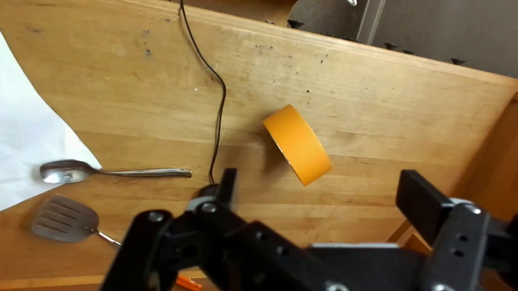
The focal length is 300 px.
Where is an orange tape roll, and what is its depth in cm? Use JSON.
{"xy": [298, 146], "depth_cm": 40.4}
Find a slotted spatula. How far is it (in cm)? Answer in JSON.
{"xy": [64, 218], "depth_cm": 44.7}
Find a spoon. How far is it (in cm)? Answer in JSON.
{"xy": [137, 173], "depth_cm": 45.9}
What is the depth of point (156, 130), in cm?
44.6
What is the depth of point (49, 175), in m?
0.41
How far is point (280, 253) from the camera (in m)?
0.08
